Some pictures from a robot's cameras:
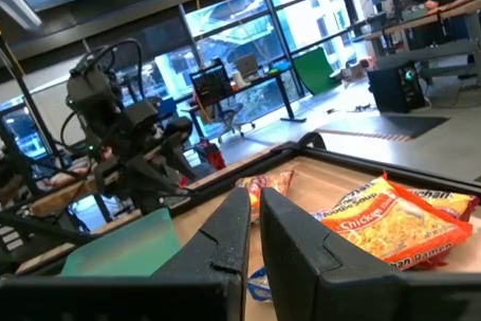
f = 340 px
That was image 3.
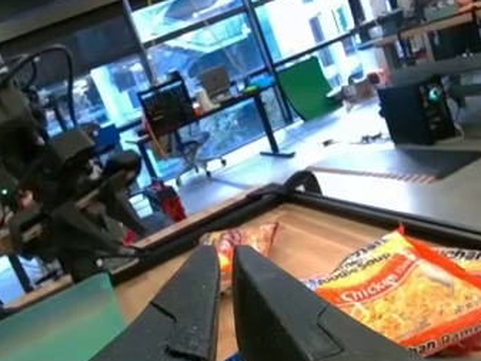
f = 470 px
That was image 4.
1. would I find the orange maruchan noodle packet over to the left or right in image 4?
Right
